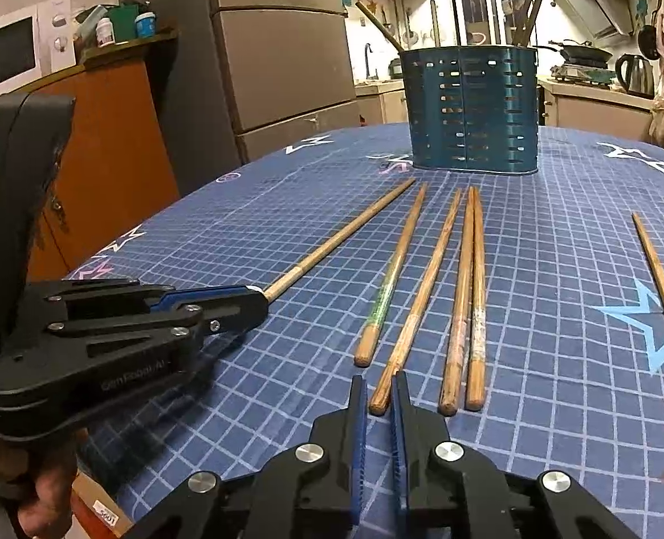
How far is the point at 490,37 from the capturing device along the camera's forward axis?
8.324 ft

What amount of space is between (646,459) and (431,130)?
1.160 ft

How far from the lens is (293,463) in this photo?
2.85 inches

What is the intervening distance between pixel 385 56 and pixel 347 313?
315.7cm

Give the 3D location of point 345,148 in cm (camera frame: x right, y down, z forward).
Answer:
(1.8, -19.2, 53.7)

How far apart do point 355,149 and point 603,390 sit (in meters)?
0.485

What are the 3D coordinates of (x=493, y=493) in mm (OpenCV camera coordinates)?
(32, 46, 56)

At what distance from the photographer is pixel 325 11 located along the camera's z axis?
0.945 metres

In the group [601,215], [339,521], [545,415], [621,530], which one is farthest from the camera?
[601,215]

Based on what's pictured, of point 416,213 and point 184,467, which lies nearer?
point 184,467

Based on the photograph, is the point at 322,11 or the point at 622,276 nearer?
the point at 622,276

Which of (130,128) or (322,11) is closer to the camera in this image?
(130,128)

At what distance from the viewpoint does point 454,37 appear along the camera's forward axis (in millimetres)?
2653

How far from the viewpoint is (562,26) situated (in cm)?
200.1

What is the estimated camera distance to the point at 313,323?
17.6cm

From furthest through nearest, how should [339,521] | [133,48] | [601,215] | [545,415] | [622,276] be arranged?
[133,48] > [601,215] > [622,276] > [545,415] > [339,521]

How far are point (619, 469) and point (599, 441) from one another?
0.045 ft

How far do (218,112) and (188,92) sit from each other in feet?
0.489

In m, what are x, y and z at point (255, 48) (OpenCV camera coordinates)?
(-0.219, -0.584, 0.783)

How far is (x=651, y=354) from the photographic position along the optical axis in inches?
4.02

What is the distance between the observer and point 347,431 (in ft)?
0.284

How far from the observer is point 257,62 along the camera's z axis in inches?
31.54

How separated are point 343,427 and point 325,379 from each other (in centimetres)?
5.3
